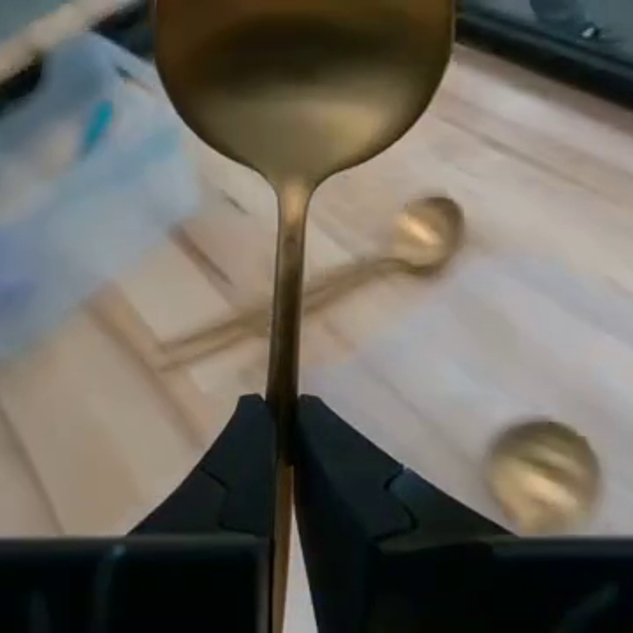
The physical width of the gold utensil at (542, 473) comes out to 4.0 cm.
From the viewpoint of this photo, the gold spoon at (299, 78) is 10.1 cm away.
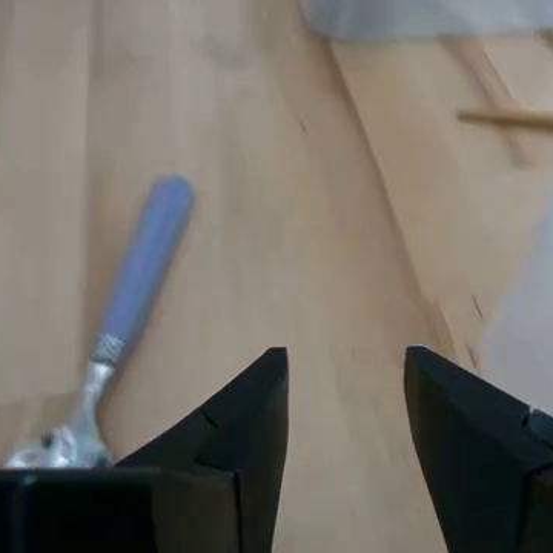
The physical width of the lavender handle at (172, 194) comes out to 1.7 cm.
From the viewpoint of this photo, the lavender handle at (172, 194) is 22.4 cm away.
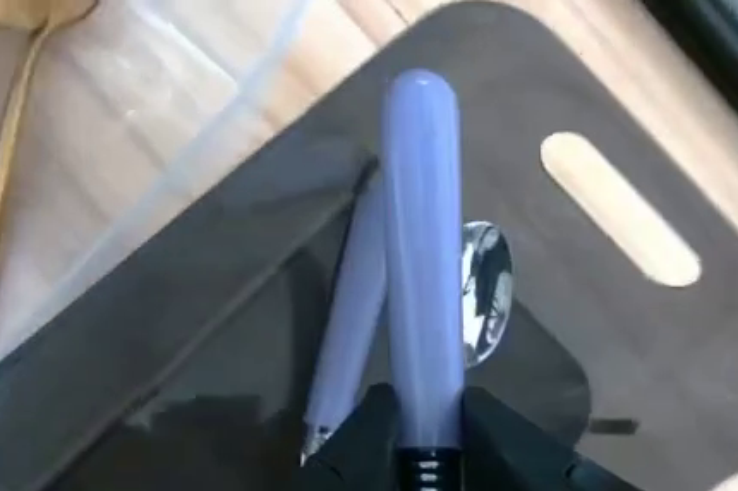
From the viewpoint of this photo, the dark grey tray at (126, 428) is 15.9 cm away.
